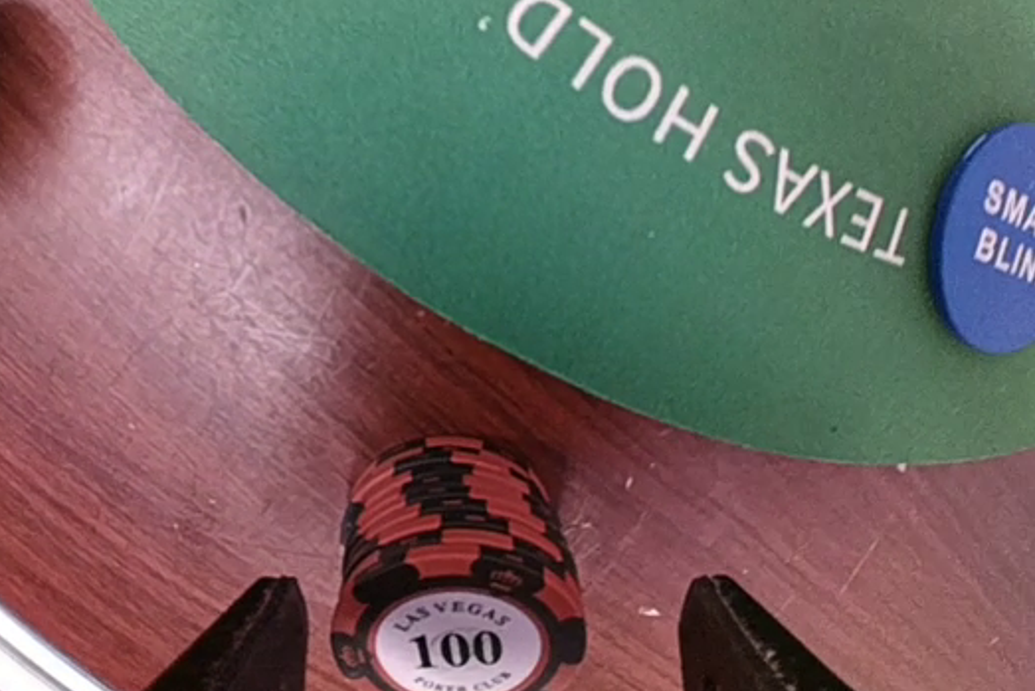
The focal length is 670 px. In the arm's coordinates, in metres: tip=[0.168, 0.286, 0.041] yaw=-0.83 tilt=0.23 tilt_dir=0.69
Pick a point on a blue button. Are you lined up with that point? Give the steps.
Blue button: at (1012, 224)
Going straight down, the gripper lands at: (493, 620)
Offset right in the image ≈ 0.107 m
Offset up in the image ≈ 0.056 m
Image right, in the arm's axes = (cos(yaw), sin(yaw)) = (cos(-0.83), sin(-0.83)) = (0.675, -0.738)
Image up, in the arm's axes = (-sin(yaw), cos(yaw)) = (0.738, 0.675)
Move = offset right * image right + offset up * image up = 0.107 * (0.675, -0.738) + 0.056 * (0.738, 0.675) = (0.114, -0.041) m
New position = tip + move = (0.168, 0.286) + (0.114, -0.041) = (0.282, 0.245) m
Length of the move = sqrt(0.114^2 + (-0.041)^2) = 0.121 m
Lined up (within 0.02 m)? 0.121 >= 0.02, so no
